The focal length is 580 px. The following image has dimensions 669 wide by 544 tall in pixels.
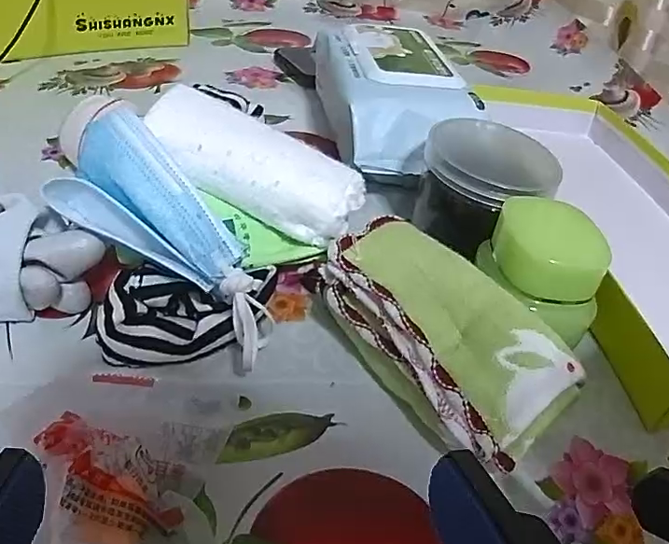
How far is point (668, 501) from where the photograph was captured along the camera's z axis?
12.4 centimetres

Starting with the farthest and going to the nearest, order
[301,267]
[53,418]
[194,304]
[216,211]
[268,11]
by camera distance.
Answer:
[268,11], [301,267], [216,211], [194,304], [53,418]

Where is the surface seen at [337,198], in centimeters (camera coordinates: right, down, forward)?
(0.2, -3.2, 24.7)

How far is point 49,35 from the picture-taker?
46.5 centimetres

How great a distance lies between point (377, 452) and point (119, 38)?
1.503 feet

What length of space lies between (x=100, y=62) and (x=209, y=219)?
1.130ft

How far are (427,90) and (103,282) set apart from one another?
0.686ft

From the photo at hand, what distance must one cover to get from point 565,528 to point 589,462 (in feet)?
0.114

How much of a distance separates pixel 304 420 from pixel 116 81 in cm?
34.7

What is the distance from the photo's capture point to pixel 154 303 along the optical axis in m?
0.217

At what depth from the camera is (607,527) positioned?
0.621 ft

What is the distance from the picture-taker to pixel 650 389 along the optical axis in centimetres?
22.7

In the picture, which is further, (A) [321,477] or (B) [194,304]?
(B) [194,304]

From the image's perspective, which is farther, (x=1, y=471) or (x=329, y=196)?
(x=329, y=196)

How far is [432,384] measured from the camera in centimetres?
19.9

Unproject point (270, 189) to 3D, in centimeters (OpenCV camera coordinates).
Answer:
(-2.7, -3.5, 24.2)

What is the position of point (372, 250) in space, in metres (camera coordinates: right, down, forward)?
(0.016, -0.009, 0.236)

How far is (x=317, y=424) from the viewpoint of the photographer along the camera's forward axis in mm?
211

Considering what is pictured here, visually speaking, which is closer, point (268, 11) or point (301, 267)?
point (301, 267)

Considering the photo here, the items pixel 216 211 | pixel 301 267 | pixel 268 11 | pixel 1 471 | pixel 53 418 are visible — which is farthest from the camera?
pixel 268 11

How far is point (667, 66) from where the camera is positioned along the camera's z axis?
0.751 metres

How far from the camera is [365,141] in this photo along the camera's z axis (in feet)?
1.006

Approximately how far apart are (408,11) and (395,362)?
1.986ft
